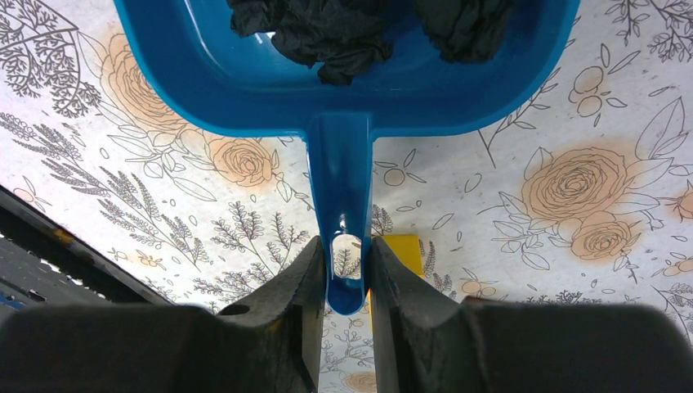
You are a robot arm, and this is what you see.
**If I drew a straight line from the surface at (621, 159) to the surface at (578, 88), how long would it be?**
4.0 cm

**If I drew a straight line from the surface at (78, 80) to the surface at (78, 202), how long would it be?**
6.9 cm

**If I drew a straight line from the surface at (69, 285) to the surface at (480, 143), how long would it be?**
25.0 cm

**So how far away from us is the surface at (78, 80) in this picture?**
13.1 cm

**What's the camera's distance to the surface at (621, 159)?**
14.0 cm

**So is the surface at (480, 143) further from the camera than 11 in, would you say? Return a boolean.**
false

